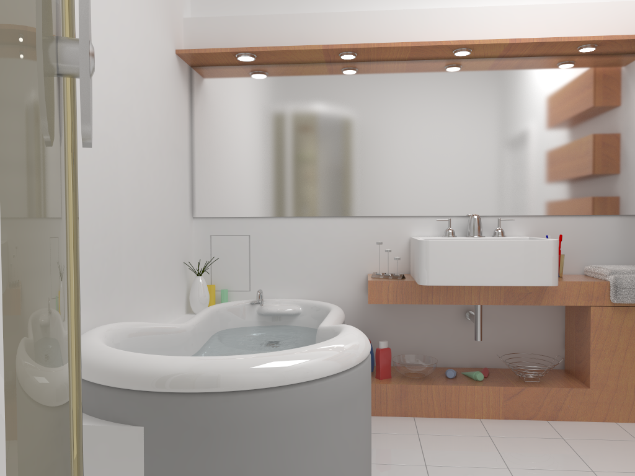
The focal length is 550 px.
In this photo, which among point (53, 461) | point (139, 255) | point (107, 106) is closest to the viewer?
point (53, 461)

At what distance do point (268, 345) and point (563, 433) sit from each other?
57.7 inches

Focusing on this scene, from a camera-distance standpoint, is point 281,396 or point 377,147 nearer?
point 281,396

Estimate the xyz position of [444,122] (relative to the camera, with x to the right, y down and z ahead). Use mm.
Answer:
(720, -657, 3122)

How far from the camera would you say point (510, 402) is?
9.17 feet

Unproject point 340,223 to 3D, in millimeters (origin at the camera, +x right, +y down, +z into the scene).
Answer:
(132, -85, 3199)

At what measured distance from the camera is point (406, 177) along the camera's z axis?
10.3ft

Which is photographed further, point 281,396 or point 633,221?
point 633,221

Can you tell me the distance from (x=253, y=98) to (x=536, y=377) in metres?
2.19

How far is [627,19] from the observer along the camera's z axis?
2896 millimetres

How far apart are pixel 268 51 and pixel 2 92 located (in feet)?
9.47

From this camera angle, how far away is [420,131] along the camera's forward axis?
10.3ft

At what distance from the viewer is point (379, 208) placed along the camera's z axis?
125 inches

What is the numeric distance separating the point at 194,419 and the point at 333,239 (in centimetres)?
190

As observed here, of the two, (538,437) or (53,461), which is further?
(538,437)

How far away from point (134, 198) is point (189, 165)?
2.65ft

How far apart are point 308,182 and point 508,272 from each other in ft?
4.03

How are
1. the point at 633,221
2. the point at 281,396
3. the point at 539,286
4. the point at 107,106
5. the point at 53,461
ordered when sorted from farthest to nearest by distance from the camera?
the point at 633,221
the point at 539,286
the point at 107,106
the point at 281,396
the point at 53,461

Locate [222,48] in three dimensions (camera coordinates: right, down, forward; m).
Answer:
(-0.51, -1.02, 2.95)

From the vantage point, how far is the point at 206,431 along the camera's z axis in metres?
1.40

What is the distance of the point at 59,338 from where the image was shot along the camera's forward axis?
0.31m

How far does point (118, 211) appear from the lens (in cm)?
229

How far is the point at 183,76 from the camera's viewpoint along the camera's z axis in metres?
3.11
